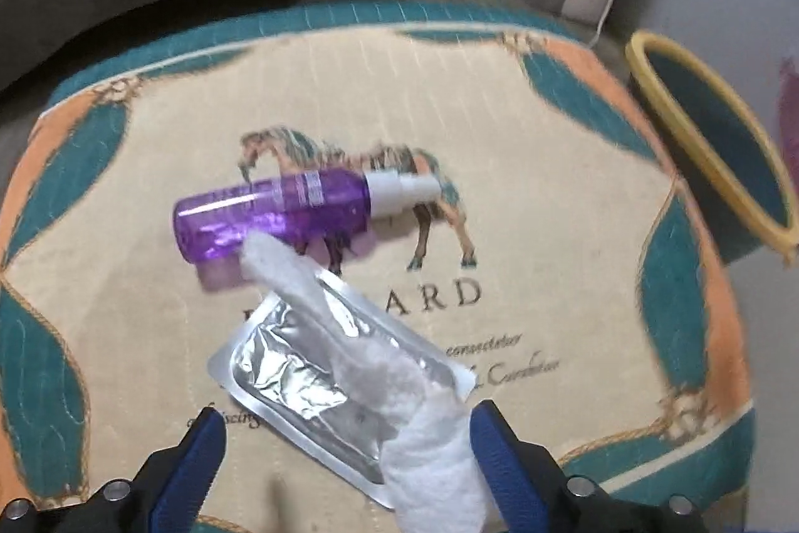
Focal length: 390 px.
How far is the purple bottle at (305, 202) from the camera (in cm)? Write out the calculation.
True size ~ 3.0 cm
Endpoints: (301, 174), (312, 239)
Size in pixels = sqrt((312 - 301)**2 + (239 - 174)**2) = 66 px
Depth = focal length * true size / size in pixels = 390 * 3.0 / 66 = 17.7 cm
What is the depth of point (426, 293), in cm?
17.7
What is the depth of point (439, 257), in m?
0.183
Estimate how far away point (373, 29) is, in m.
0.238
